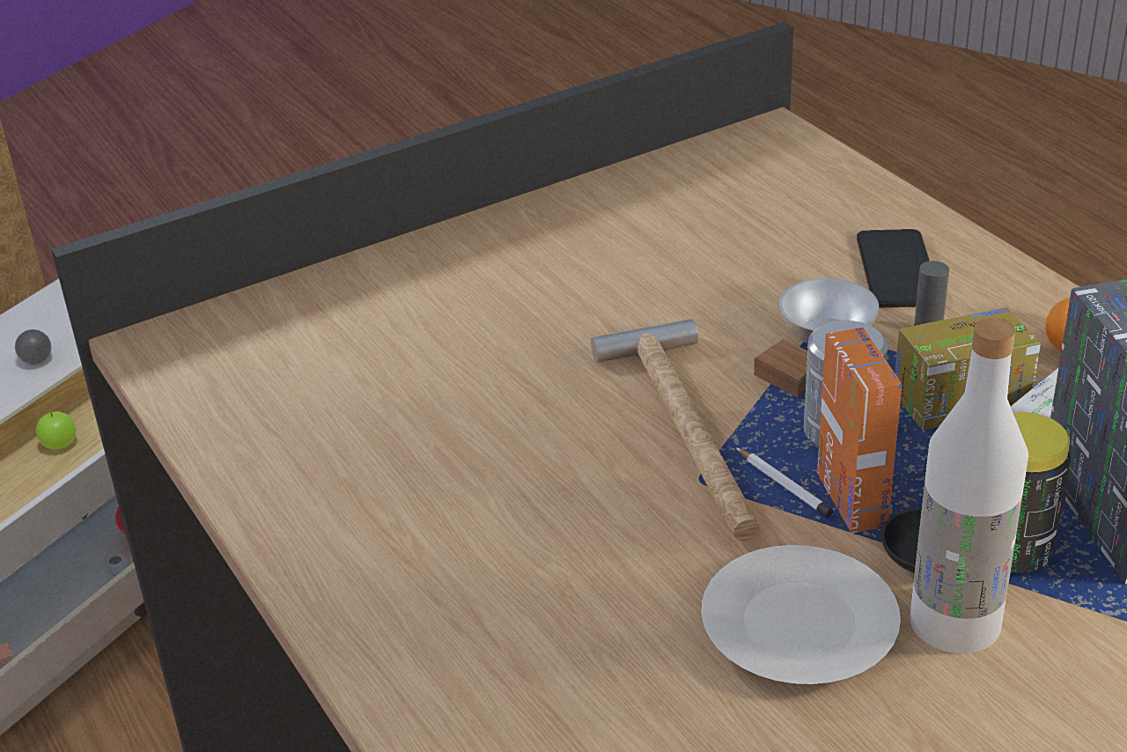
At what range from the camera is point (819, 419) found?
1.577 m

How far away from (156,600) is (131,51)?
2997 mm

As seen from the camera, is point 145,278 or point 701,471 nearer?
point 701,471

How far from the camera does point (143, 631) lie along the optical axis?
2786 mm

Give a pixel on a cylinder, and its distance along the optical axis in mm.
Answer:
[931,292], 1706 mm

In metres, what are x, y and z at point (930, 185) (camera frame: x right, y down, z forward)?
(0.863, -0.449, 3.884)

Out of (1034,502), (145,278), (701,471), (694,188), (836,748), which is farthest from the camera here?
(694,188)

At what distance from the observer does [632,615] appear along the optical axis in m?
1.424

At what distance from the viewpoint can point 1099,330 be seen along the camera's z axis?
1402mm

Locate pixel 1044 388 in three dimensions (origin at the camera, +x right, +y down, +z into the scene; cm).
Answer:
(46.6, 1.2, 159.9)

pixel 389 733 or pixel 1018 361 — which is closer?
pixel 389 733

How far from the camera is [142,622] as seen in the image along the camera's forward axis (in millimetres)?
2805

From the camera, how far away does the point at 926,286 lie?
5.593 feet

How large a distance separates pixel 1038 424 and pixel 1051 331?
0.312 meters

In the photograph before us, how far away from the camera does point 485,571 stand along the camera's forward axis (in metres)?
1.477

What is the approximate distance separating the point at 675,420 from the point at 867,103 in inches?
110.28

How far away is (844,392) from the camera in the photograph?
1448mm

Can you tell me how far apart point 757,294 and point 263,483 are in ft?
1.925

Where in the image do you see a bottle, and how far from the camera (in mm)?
(971, 505), 1279 mm
